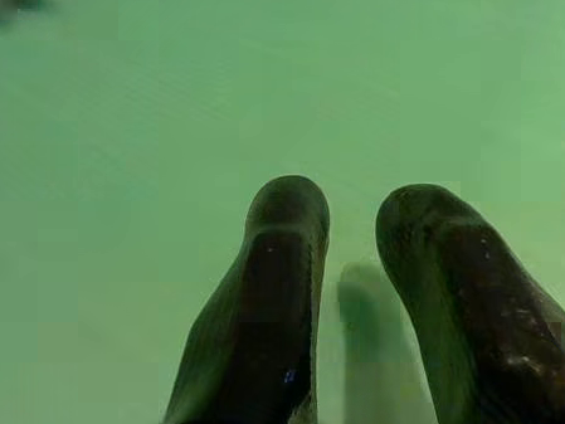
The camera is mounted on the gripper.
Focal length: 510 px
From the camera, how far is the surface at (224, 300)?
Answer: approximately 6.8 cm
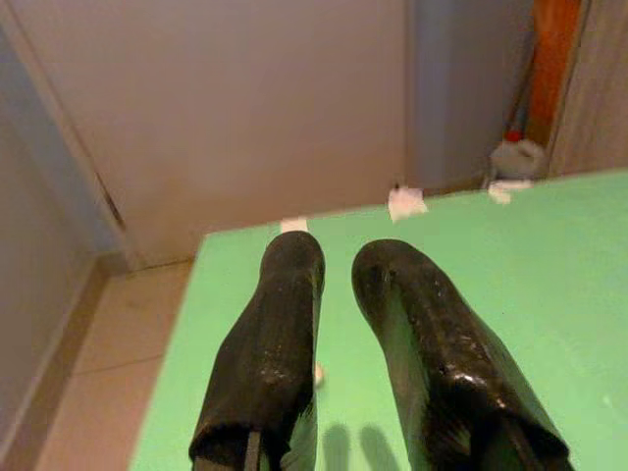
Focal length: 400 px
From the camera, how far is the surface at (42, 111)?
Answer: approximately 95.2 cm
